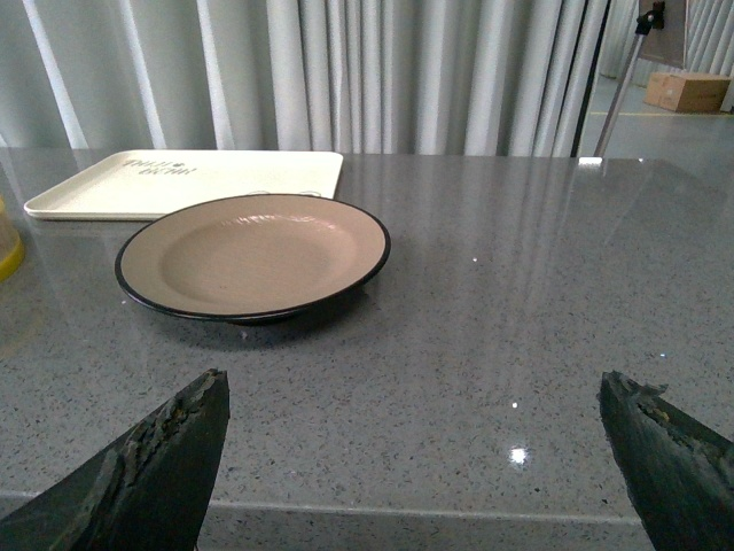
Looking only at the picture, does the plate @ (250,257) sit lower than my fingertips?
no
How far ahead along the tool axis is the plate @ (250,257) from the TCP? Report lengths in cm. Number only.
30.0
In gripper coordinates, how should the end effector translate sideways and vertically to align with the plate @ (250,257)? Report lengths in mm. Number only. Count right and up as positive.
-117, -123
